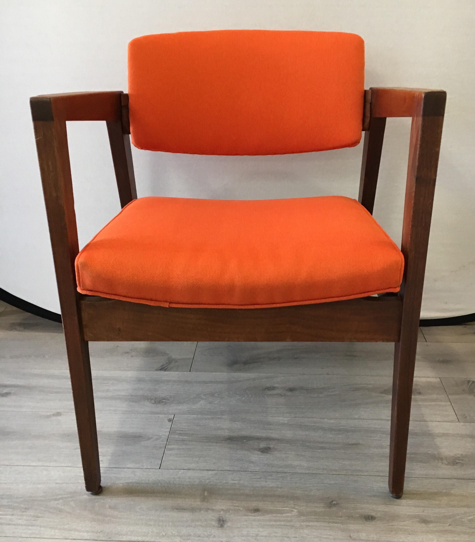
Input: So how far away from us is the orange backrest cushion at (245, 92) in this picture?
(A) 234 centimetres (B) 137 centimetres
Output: B
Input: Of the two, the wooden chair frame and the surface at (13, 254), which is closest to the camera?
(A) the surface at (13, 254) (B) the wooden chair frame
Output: B
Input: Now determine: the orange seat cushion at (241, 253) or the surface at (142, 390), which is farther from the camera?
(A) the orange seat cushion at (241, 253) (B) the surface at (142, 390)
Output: B
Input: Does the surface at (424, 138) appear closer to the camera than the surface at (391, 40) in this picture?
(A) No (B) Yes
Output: B
